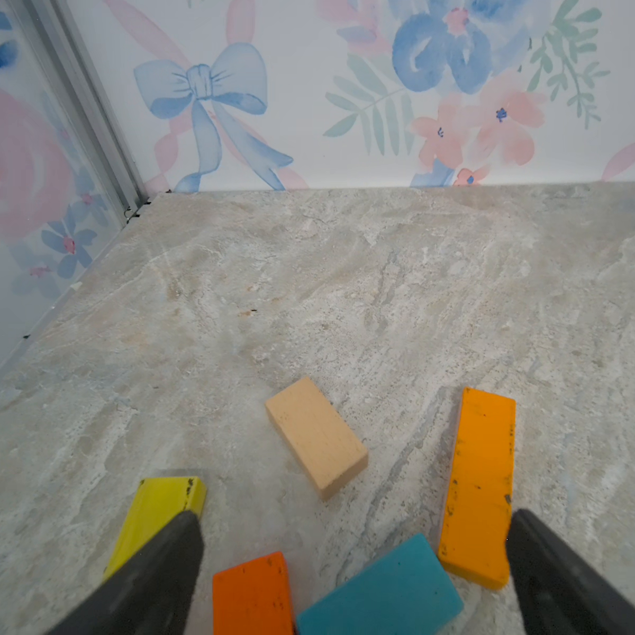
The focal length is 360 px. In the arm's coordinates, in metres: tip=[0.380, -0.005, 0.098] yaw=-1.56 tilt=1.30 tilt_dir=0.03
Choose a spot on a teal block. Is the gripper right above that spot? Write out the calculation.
Teal block: at (381, 596)
Spot straight below the gripper: (366, 591)
Error right in the picture ≈ 0.006 m
Error up in the picture ≈ -0.002 m
Picture right, in the arm's axes = (cos(yaw), sin(yaw)) = (cos(-1.56), sin(-1.56)) = (0.011, -1.000)
Picture up, in the arm's axes = (-sin(yaw), cos(yaw)) = (1.000, 0.011)
Move = error right × picture right + error up × picture up = 0.006 × (0.011, -1.000) + (-0.002) × (1.000, 0.011) = (-0.002, -0.006) m
New position = tip + move = (0.380, -0.005) + (-0.002, -0.006) = (0.378, -0.011) m
Length of the move = √((-0.002)² + (-0.006)²) = 0.006 m
Lined up (within 0.02 m)? 0.006 < 0.02, so yes
